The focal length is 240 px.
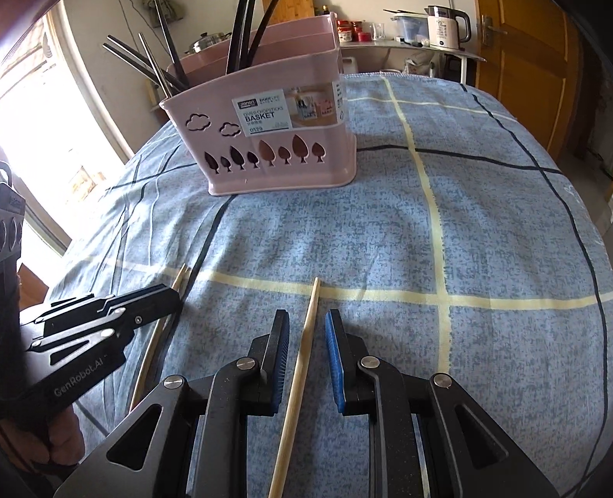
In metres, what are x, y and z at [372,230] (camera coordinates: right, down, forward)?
(0.044, -0.012, 0.153)

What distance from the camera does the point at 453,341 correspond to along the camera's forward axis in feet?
0.330

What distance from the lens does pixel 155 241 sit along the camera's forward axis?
19.8 cm

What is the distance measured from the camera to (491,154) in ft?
0.587

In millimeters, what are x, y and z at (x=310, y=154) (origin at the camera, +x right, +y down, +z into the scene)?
(3, -74, 175)

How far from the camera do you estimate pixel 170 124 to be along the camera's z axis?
47.4 cm

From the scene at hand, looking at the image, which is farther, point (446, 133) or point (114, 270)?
point (446, 133)

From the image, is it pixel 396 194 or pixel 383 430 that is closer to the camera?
pixel 383 430

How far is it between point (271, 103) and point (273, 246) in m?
0.101

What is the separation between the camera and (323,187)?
0.187 metres

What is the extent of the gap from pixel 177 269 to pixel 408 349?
0.562ft

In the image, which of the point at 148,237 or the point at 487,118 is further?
the point at 487,118

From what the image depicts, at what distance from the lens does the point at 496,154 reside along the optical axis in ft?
0.588

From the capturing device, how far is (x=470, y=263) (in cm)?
12.2

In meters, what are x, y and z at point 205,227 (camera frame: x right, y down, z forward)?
(-0.086, -0.019, 0.191)

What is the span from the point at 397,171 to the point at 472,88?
0.381m

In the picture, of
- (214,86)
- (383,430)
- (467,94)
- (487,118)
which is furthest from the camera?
(467,94)

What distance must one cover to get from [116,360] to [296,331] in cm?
11.0

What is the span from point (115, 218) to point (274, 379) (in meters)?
0.326

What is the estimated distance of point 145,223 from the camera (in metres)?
0.221

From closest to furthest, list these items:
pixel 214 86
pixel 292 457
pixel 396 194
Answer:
pixel 292 457
pixel 214 86
pixel 396 194

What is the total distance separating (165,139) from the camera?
399mm

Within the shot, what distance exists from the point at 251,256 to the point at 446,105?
34.1 centimetres
